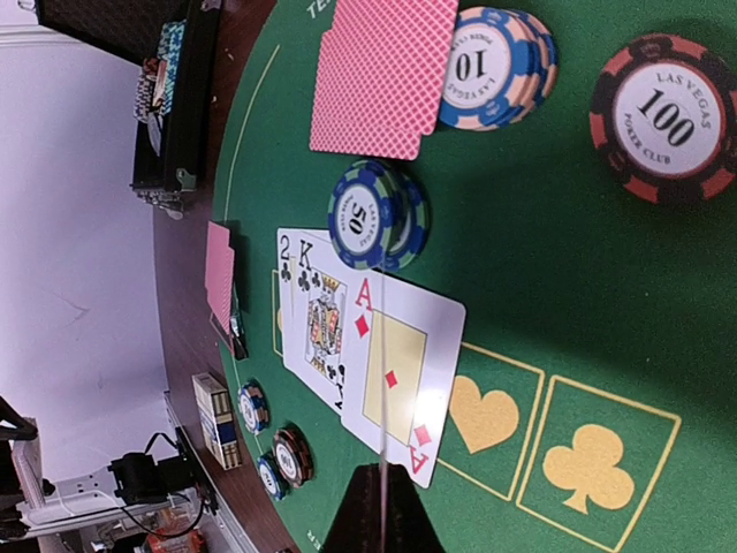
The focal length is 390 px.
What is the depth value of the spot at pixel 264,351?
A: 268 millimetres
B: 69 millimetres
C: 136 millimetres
A: 268 millimetres
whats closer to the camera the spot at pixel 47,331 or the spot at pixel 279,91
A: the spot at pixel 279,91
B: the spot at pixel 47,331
A: the spot at pixel 279,91
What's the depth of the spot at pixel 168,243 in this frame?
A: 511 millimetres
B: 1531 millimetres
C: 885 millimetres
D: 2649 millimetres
A: 511 millimetres
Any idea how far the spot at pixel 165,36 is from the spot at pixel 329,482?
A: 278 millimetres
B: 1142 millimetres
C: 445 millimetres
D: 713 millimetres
C: 445 millimetres
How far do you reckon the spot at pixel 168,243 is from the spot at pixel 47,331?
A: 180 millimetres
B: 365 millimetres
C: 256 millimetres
B: 365 millimetres
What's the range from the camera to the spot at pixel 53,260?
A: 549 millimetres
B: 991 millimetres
A: 549 millimetres
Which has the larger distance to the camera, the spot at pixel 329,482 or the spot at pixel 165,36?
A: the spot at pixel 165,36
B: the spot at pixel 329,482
A: the spot at pixel 165,36
